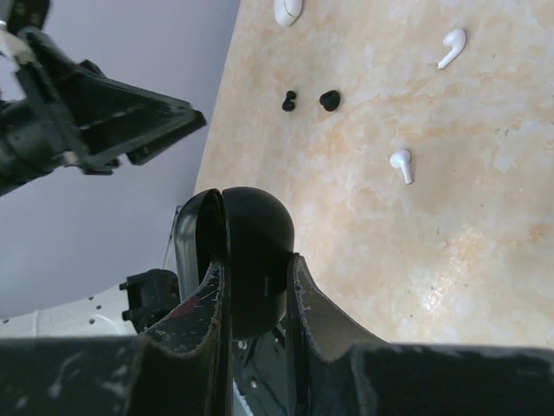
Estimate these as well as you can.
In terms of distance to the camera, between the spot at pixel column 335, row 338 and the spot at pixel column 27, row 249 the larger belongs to the spot at pixel column 27, row 249.
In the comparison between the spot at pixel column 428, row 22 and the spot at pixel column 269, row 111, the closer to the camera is the spot at pixel column 428, row 22.
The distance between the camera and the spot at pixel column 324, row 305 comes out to 9 cm.
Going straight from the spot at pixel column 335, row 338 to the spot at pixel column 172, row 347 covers 3 cm.
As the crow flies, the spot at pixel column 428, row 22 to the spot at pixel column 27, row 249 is 76 cm.
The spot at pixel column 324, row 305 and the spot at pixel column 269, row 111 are 48 cm apart.
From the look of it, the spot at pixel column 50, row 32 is 60 cm from the camera.
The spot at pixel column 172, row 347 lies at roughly 7 cm from the camera.
